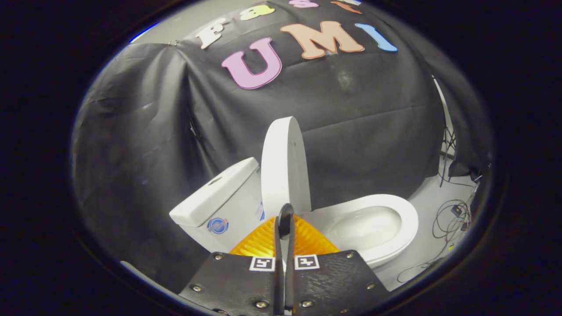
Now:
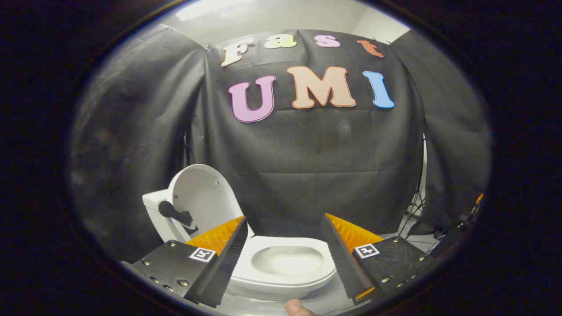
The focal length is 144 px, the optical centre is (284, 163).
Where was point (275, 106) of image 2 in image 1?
[282, 63]
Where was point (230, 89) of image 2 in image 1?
[223, 64]
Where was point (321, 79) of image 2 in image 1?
[320, 31]
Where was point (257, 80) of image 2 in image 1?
[251, 46]
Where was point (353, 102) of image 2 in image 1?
[361, 48]
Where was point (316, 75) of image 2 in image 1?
[313, 29]
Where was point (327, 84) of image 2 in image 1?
[328, 34]
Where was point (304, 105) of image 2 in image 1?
[315, 55]
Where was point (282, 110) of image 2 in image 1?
[292, 65]
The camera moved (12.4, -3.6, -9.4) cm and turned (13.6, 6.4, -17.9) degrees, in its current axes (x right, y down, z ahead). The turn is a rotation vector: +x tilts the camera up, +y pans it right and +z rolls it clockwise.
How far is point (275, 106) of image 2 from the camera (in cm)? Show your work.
In image 1: (282, 63)
Lens distortion: too large to triangulate
Estimated depth: about 73.4 cm
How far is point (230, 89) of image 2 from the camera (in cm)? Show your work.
In image 1: (223, 64)
Lens distortion: too large to triangulate
Estimated depth: about 75.8 cm
